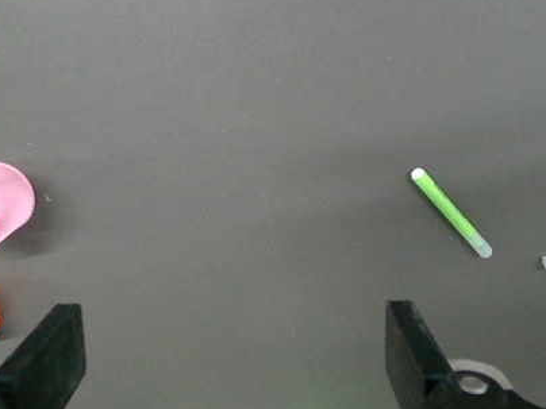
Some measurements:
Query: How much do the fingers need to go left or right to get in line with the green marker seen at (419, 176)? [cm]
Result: 17.0 to the right
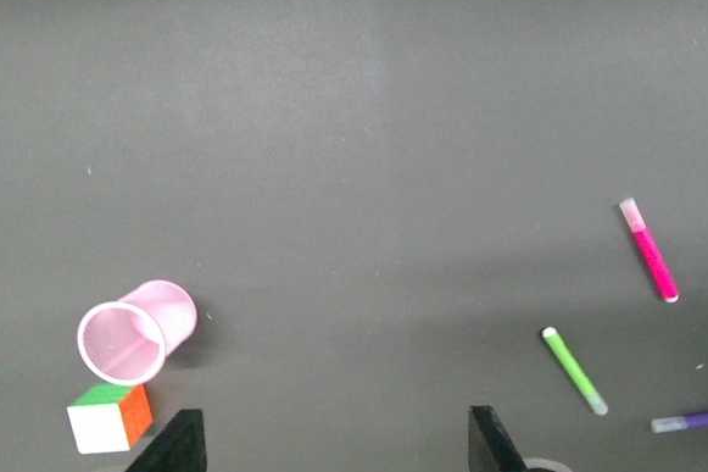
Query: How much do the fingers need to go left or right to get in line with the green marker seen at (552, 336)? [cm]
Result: 22.3 to the right
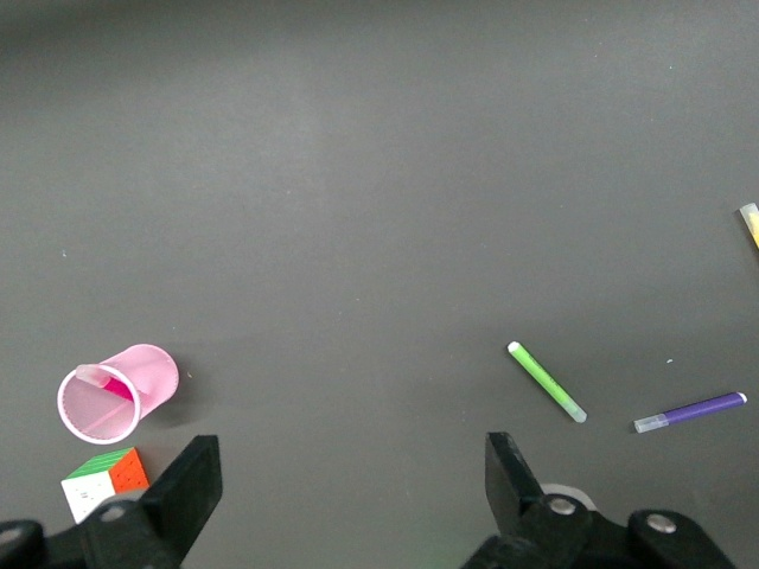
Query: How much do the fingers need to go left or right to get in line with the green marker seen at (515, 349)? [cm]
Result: 16.6 to the right
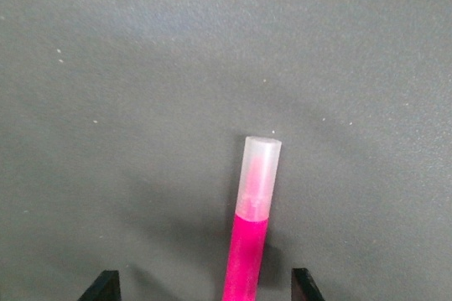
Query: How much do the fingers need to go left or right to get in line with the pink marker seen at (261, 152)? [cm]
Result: 2.5 to the right
